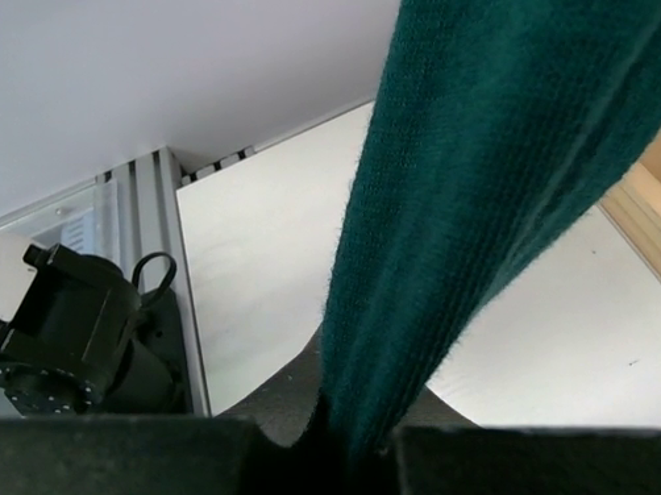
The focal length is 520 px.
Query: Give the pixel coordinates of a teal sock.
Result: column 519, row 129
